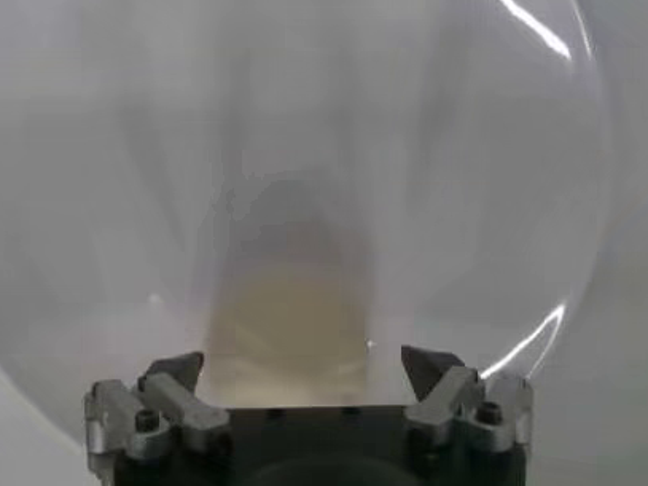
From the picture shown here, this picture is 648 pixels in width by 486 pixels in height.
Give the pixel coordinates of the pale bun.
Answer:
(287,311)

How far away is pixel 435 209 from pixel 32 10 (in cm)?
21.1

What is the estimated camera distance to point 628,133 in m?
0.30

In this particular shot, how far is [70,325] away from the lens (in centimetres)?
23.7

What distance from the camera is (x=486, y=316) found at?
11.16 inches

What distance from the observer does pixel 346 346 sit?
0.27 metres

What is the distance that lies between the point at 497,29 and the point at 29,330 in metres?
0.27

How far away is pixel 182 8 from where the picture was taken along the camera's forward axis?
243 millimetres

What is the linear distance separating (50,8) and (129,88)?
4.7 centimetres

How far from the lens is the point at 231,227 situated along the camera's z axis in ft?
0.85

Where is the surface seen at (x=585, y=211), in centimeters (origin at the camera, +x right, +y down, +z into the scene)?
(13.5, -1.6, 28.1)

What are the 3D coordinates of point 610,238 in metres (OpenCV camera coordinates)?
(0.158, -0.003, 0.299)

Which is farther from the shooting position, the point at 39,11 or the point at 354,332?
the point at 354,332

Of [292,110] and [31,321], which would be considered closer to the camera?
[31,321]

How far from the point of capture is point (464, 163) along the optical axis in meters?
0.28

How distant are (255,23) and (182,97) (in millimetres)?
51

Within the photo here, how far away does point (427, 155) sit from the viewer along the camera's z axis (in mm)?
274
